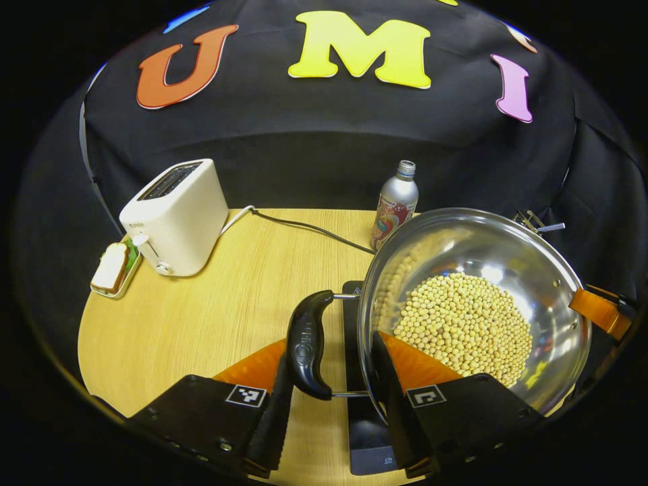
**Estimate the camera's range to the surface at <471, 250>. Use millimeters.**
~198 millimetres

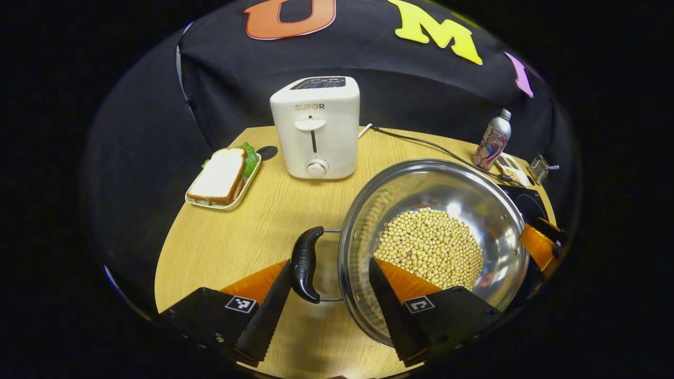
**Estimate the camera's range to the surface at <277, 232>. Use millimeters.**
~219 millimetres

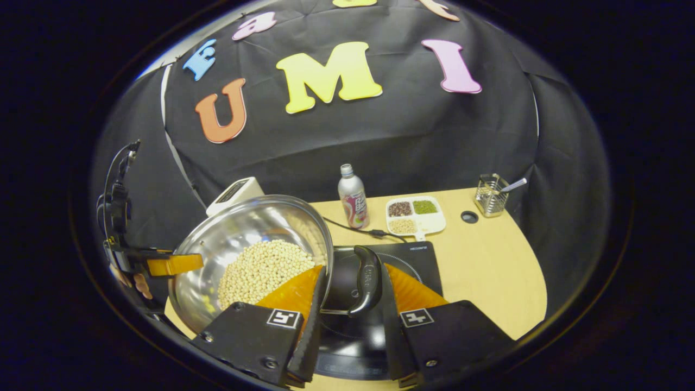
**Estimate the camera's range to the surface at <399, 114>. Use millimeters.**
~525 millimetres

